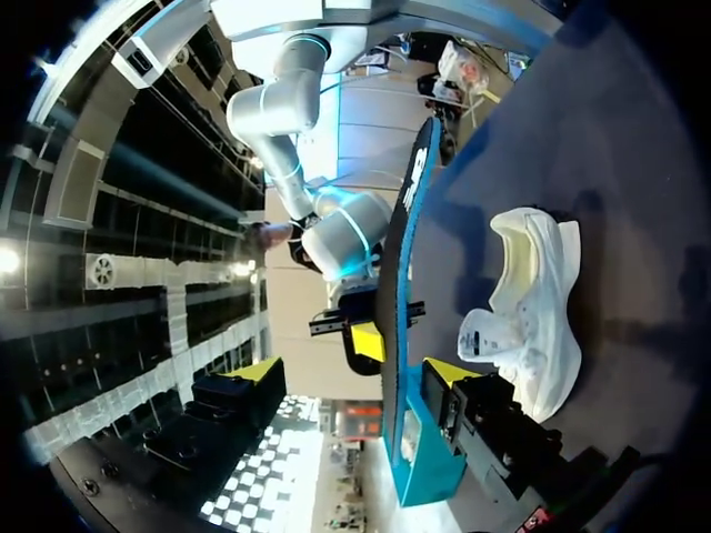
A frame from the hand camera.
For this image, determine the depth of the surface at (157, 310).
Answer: 3.10 meters or so.
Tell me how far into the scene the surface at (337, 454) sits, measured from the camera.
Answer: The depth is 4.71 meters.
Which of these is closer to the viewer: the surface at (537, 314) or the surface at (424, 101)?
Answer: Going with the surface at (537, 314).
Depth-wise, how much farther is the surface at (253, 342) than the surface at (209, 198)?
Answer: It's 2.39 meters farther away.
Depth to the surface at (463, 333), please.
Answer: Its depth is about 0.24 meters.
